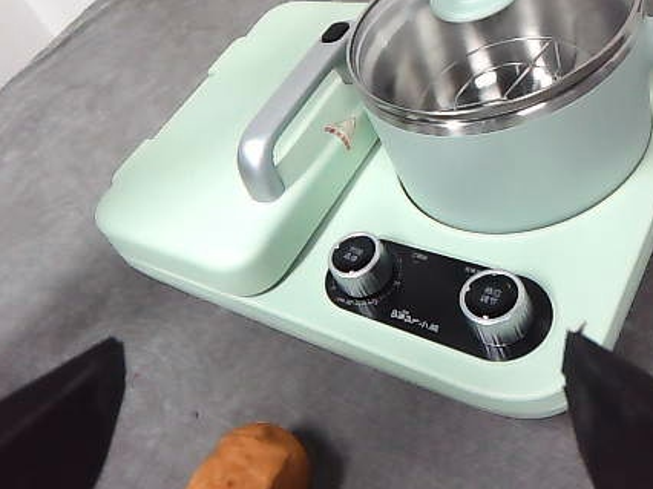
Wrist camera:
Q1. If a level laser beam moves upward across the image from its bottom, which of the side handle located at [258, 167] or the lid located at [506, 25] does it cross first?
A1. The side handle.

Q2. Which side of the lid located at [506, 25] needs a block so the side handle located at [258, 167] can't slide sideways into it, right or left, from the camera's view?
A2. Left.

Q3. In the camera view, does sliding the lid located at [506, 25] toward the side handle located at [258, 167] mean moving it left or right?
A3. Left.

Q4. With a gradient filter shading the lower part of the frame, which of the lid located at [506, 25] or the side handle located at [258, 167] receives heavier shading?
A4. The side handle.

